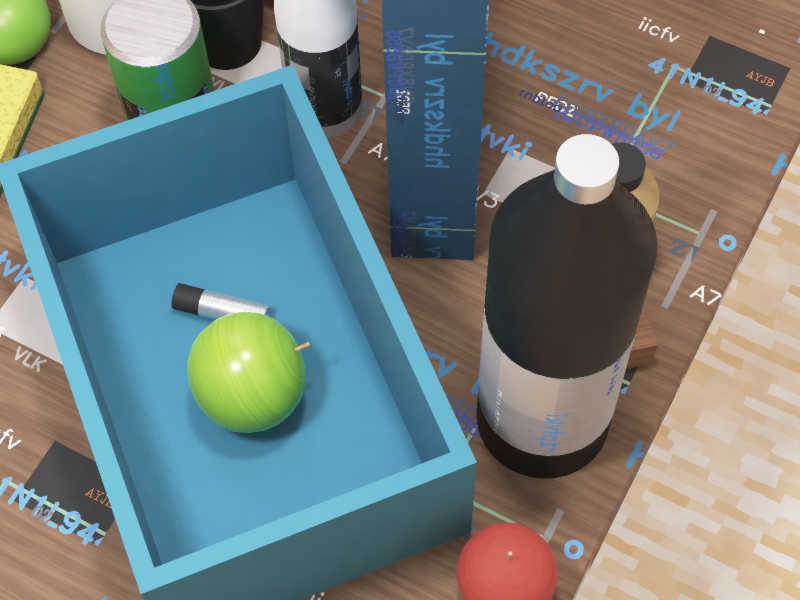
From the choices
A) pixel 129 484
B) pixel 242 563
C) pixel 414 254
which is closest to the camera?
pixel 242 563

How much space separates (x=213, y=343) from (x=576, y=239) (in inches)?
11.34

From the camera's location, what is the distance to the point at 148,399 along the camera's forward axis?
3.337 ft

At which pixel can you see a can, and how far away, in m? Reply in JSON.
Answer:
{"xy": [155, 54], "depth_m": 1.001}

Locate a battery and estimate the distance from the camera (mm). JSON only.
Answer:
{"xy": [212, 303], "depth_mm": 1030}

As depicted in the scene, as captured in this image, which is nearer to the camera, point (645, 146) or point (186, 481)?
point (186, 481)

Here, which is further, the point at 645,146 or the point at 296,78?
the point at 645,146

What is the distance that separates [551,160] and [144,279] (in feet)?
0.990

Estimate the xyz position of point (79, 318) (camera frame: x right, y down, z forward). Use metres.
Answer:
(-0.219, 0.013, 1.046)

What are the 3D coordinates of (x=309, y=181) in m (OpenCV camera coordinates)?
(-0.061, -0.080, 1.031)

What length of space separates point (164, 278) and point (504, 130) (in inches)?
10.57

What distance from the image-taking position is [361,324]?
1.035 m

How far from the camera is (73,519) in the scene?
3.223 feet

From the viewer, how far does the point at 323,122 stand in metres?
1.097

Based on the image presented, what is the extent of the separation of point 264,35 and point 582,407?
428 millimetres

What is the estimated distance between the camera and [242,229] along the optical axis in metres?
1.077

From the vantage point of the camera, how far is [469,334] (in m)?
1.039

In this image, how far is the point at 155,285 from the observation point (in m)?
1.057

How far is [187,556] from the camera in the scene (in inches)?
33.27
